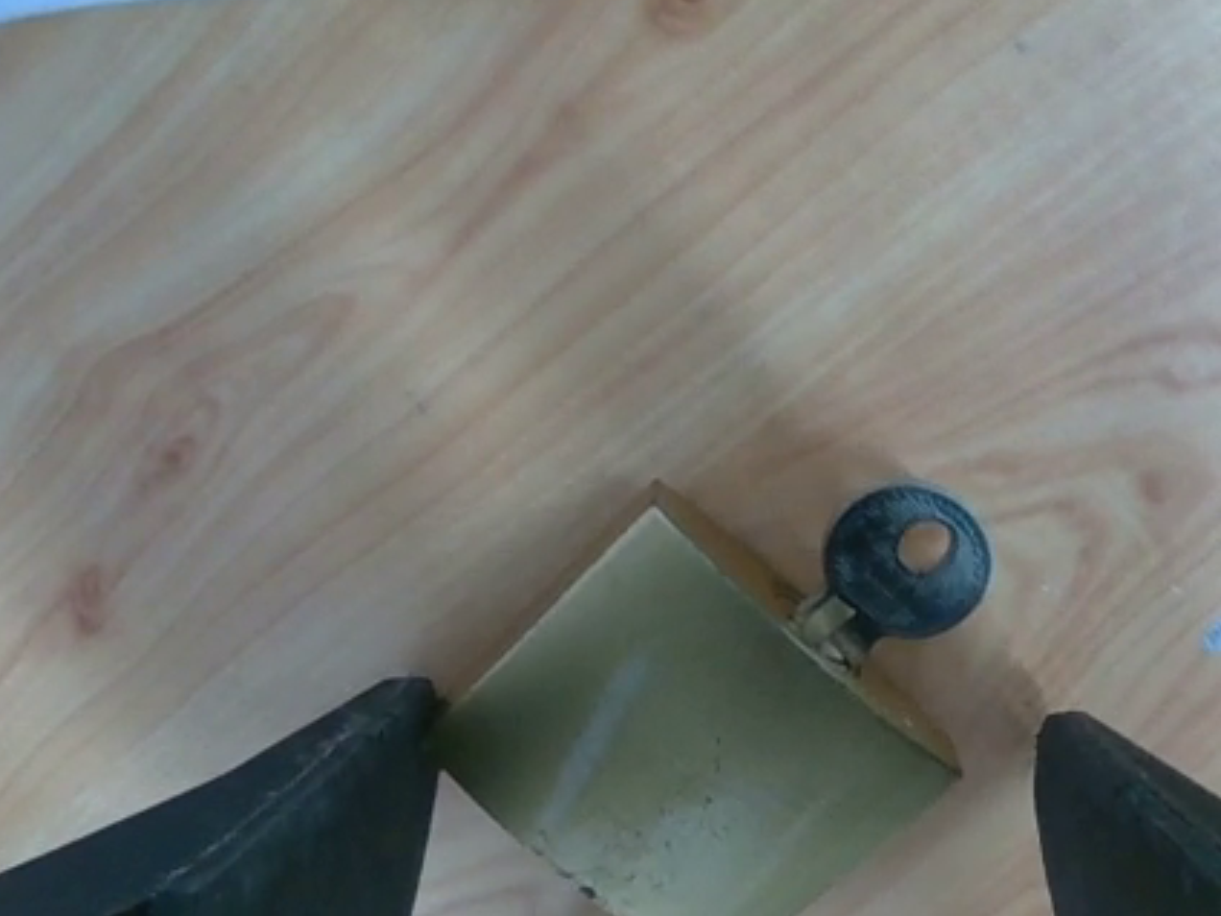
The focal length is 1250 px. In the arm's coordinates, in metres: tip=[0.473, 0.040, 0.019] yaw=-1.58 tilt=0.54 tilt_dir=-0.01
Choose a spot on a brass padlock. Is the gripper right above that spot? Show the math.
Brass padlock: pixel (695, 770)
Going straight down, the gripper lands at: (736, 720)
Error right in the picture: about -0.005 m
Error up in the picture: about -0.001 m
Picture right, in the arm's axes = (cos(yaw), sin(yaw)) = (cos(-1.58), sin(-1.58)) = (-0.009, -1.000)
Picture up, in the arm's axes = (-sin(yaw), cos(yaw)) = (1.000, -0.009)
Move = error right * picture right + error up * picture up = -0.005 * (-0.009, -1.000) + (-0.001) * (1.000, -0.009) = (-0.001, 0.005) m
New position = tip + move = (0.473, 0.040) + (-0.001, 0.005) = (0.472, 0.045) m
Distance to move = sqrt((-0.001)^2 + 0.005^2) = 0.005 m
Lined up (within 0.02 m)? 0.005 < 0.02, so yes
